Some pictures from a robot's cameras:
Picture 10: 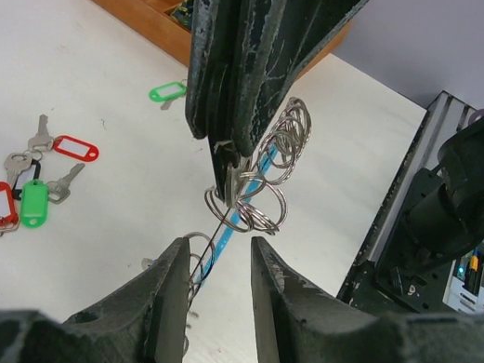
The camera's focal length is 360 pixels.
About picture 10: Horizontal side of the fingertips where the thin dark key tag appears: left
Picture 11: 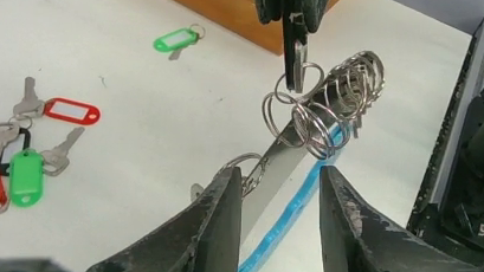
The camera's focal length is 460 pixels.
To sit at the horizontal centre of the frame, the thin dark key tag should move right.
